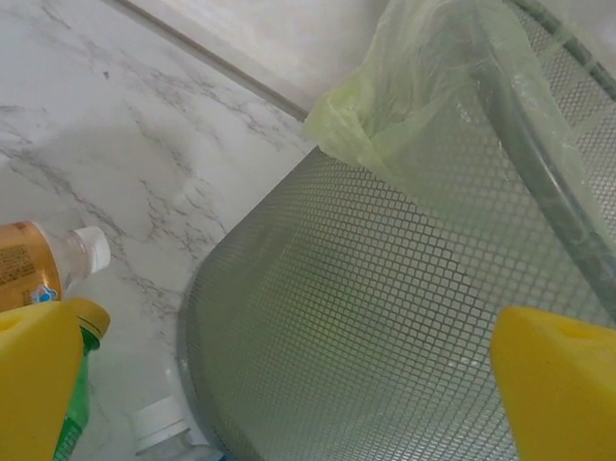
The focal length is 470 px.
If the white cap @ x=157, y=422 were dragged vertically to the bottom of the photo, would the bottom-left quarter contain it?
Yes
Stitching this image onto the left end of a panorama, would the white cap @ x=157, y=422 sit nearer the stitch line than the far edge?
No
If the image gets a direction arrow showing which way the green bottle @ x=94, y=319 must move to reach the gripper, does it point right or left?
Right
